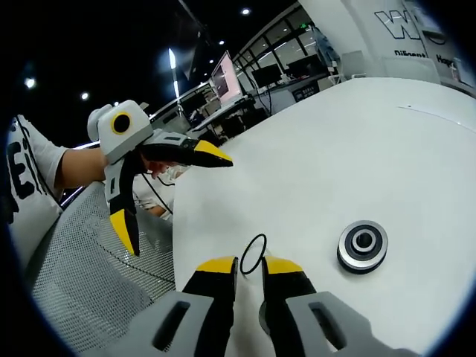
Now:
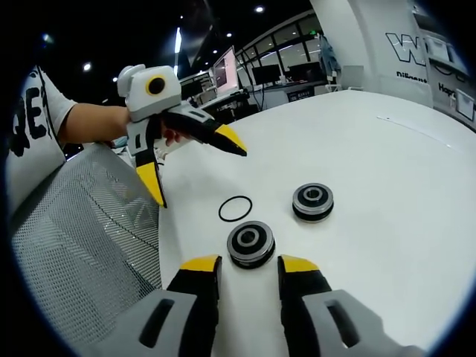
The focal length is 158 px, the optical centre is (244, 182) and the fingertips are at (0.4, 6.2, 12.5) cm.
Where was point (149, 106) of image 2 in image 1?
[120, 146]
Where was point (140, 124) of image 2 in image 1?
[116, 166]
